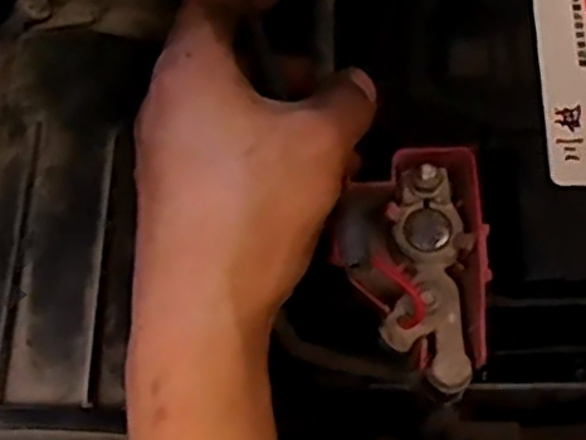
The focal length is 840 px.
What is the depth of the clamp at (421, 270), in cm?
29.3
